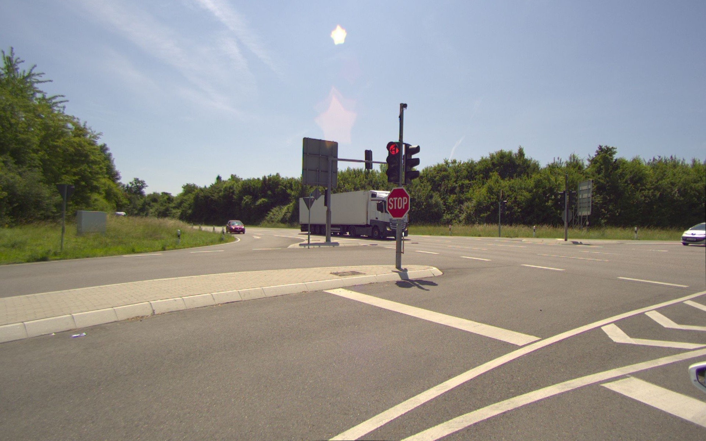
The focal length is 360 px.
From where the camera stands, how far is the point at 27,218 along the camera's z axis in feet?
60.4

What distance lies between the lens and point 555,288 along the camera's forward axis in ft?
26.7

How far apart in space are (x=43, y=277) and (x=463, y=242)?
20.3 meters

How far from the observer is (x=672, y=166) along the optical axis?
4657cm

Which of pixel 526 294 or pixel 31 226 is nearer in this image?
pixel 526 294

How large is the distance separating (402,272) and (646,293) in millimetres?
5349

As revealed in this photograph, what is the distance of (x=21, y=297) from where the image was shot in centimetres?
615

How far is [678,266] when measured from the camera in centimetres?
1178

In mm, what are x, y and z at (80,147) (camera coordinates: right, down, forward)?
(-18940, -4990, 24944)

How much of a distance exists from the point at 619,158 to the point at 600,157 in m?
4.93

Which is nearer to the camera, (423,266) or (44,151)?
(423,266)

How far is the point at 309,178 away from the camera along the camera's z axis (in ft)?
78.8

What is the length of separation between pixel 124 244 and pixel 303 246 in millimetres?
8373

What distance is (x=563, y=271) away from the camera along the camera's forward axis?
10.8m

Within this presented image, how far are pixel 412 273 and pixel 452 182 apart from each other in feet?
163

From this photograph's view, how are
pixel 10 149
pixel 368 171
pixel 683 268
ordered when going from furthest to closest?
pixel 368 171, pixel 10 149, pixel 683 268

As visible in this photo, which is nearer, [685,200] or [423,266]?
[423,266]

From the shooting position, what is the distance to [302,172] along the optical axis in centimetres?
2385

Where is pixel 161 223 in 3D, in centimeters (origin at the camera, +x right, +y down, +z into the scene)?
(-1347, 2, 2512)

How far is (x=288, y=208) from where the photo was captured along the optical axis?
73515mm

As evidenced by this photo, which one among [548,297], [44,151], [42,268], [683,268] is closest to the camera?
[548,297]

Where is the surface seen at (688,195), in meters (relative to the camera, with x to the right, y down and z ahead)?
(39.40, -3.17, 42.81)

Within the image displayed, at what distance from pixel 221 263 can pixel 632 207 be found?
51.0 m
